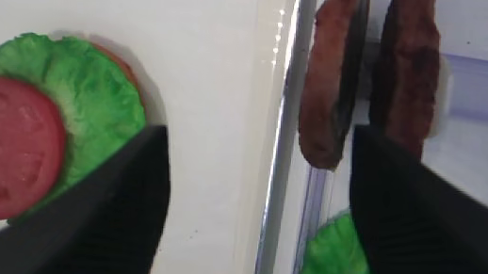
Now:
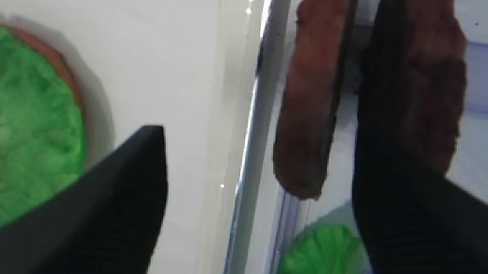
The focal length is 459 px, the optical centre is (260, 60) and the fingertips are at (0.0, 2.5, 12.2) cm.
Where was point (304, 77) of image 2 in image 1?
[320, 60]
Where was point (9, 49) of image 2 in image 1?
[91, 57]
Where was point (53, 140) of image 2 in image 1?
[121, 133]
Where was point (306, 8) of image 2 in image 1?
[321, 13]
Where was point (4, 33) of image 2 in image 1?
[87, 45]
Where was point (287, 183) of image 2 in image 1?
[309, 150]
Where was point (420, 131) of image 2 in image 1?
[406, 100]
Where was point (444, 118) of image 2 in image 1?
[423, 89]
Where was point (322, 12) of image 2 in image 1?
[333, 15]
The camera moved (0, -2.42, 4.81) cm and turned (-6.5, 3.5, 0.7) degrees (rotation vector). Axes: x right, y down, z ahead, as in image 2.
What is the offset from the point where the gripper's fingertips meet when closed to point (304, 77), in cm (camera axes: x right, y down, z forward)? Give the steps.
Match in image 1: (320, 60)
Lens distortion: small
With the camera's turn undone = (320, 60) rotated by (6.5, -3.5, -0.7) degrees = (292, 7)
Shift in y = 7 - 77 = -70 px
Pixels from centre = 7 - 60 = -53 px
Depth = (focal length × move down - pixels from centre × move ahead) / shift = (459 × (-2.42) - (-53) × 4.81) / (-70) = (-1110.78 - (-254.93)) / (-70) = -855.85 / (-70) = 12.2 cm
Right of the camera = (x - centre x) × depth / focal length = (304 - 260) × 12.2 / 459 = 1.2 cm
Down from the camera = (y - centre y) × depth / focal length = (77 - 60) × 12.2 / 459 = 0.5 cm
Offset = (right, down, depth) - fingertips = (1.2, 0.5, 12.2) - (0.0, 2.5, 12.2) = (1.2, -2.0, 0.0) cm
Would closing now pinch that exact spot? no
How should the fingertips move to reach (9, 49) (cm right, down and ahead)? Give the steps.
Match in image 1: (91, 57)
Lens distortion: small
With the camera's turn undone = (91, 57) rotated by (6.5, -3.5, -0.7) degrees = (57, 6)
Shift in x = 57 - 9 = 48 px
Pixels from centre = 57 - 260 = -203 px
Depth = (focal length × move right - pixels from centre × move ahead) / shift = (459 × 0 - (-203) × 4.81) / 48 = (0 - (-976.43)) / 48 = 976.43 / 48 = 20.3 cm
Right of the camera = (x - centre x) × depth / focal length = (9 - 260) × 20.3 / 459 = -11.1 cm
Down from the camera = (y - centre y) × depth / focal length = (49 - 60) × 20.3 / 459 = -0.5 cm
Offset = (right, down, depth) - fingertips = (-11.1, -0.5, 20.3) - (0.0, 2.5, 12.2) = (-11.1, -3.0, 8.1) cm
Would closing now pinch that exact spot? no
